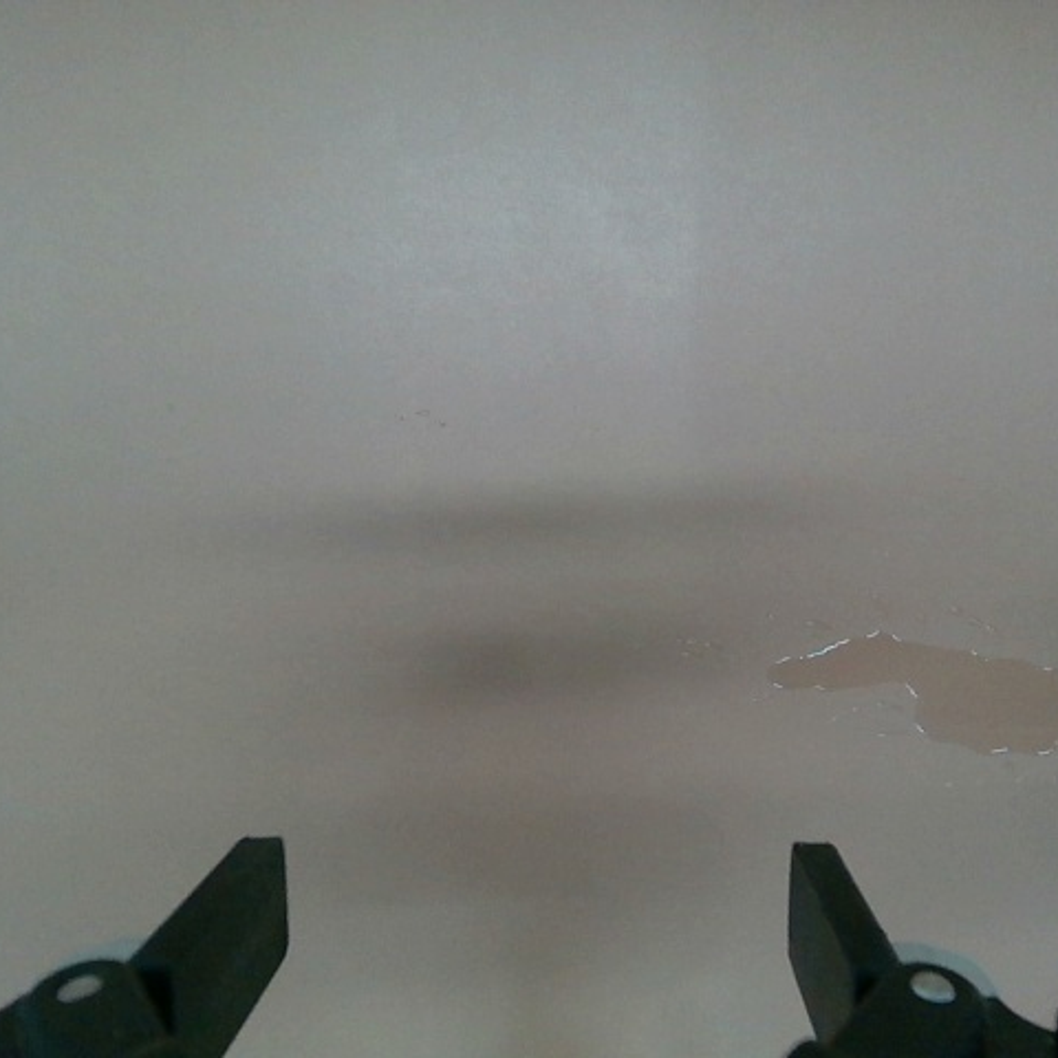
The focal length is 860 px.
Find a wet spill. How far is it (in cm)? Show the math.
Location: (977, 704)
Edges: (934, 736), (946, 649)
Size in the image = sqrt((946 - 934)^2 + (736 - 649)^2) = 88 px
Physical size ≈ 6.2 cm
Distance from the camera = focal length * physical size / size in the image = 860 * 6.2 / 88 = 60.6 cm
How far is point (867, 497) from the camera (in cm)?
54.2
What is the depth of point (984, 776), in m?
0.589
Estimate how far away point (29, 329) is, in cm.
49.8
